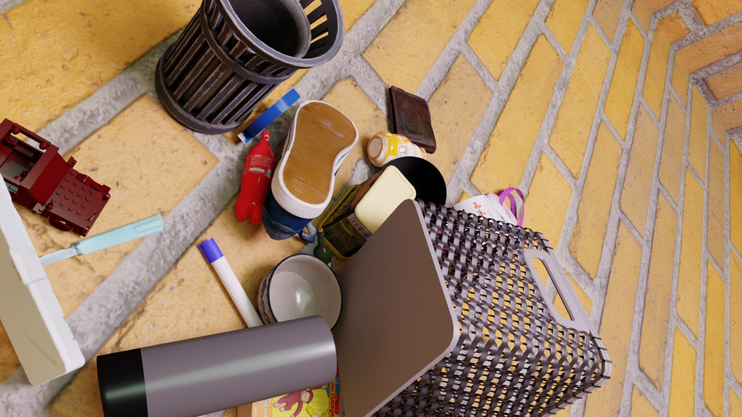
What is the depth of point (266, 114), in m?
0.756
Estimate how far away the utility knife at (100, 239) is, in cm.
60.1
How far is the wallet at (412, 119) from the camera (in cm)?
100.9
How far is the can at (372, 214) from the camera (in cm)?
81.8
